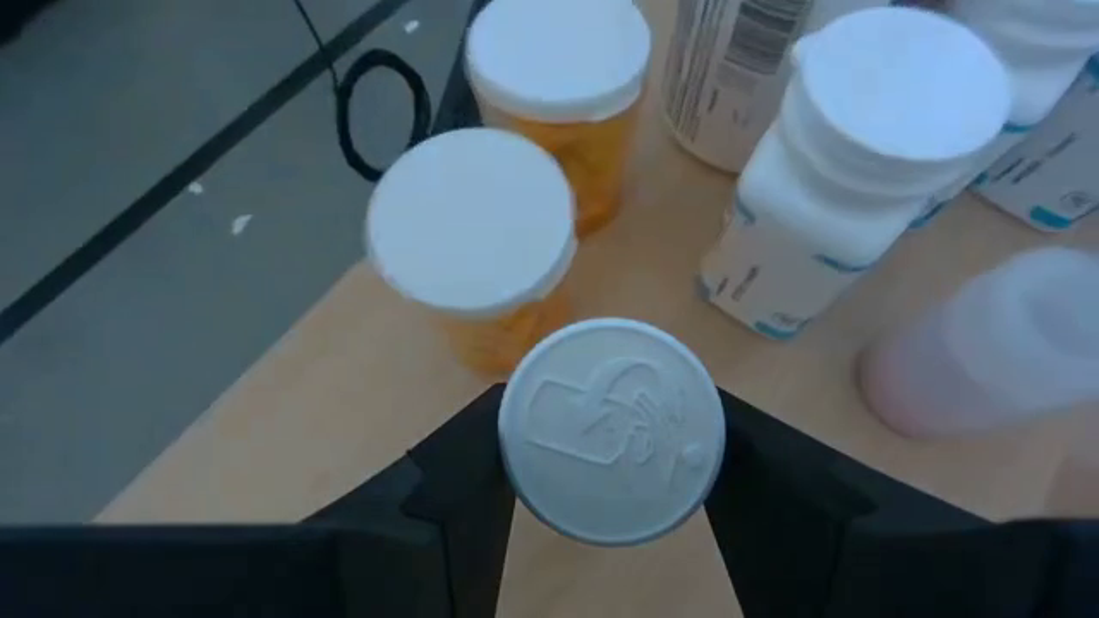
Operator: How broad is the white-capped bottle?
Robot: 3.3 cm
Operator: Depth to the white-capped bottle, please.
Robot: 7.9 cm
